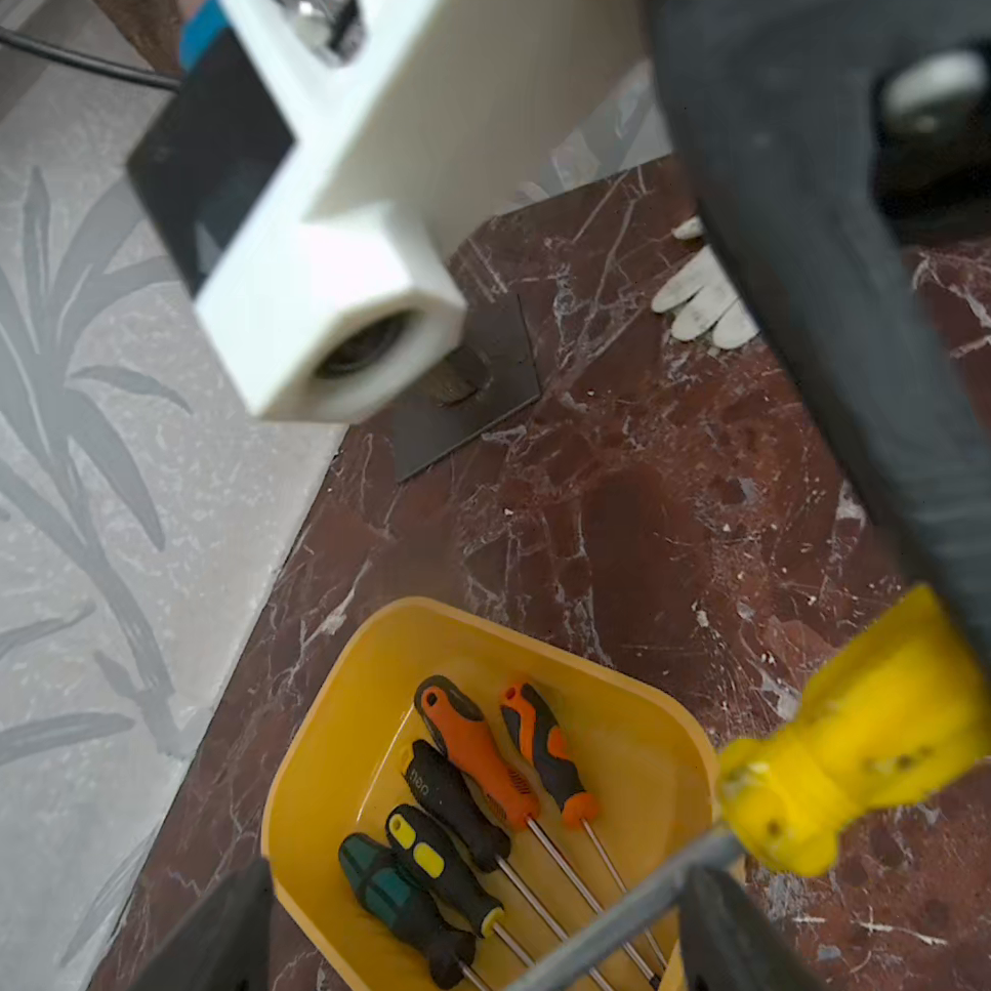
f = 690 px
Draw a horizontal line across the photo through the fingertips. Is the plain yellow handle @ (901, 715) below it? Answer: No
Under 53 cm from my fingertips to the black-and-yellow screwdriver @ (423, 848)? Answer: Yes
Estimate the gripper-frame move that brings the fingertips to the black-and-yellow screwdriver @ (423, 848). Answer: Left 2.5 cm, down 22.3 cm and forward 18.7 cm
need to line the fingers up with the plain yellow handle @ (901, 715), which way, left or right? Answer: Right
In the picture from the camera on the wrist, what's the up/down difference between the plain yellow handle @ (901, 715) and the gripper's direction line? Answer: Up 3.5 cm
